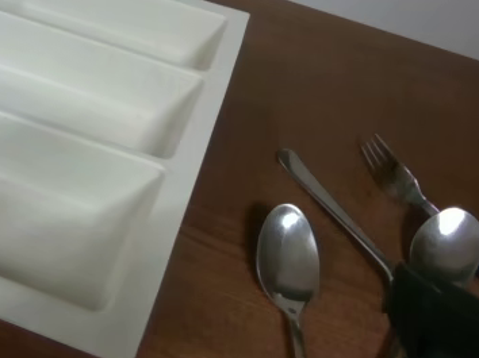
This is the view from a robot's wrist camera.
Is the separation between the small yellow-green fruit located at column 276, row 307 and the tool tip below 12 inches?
I can't spot any small yellow-green fruit.
